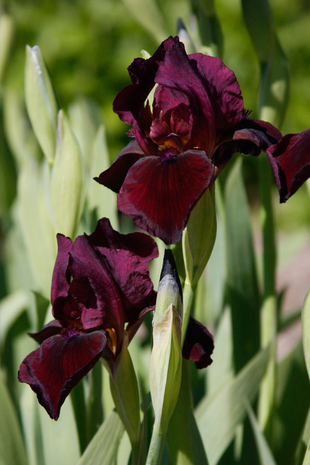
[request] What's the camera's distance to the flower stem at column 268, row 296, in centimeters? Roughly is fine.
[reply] 42 centimeters
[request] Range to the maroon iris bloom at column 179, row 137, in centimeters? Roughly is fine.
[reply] 30 centimeters
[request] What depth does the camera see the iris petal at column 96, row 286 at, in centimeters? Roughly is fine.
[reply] 30 centimeters
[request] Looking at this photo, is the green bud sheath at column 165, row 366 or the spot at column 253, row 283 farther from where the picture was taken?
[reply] the spot at column 253, row 283
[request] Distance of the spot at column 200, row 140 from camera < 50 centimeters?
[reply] yes
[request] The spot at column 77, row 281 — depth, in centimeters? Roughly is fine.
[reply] 30 centimeters
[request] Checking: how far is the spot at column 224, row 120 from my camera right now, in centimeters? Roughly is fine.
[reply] 29 centimeters
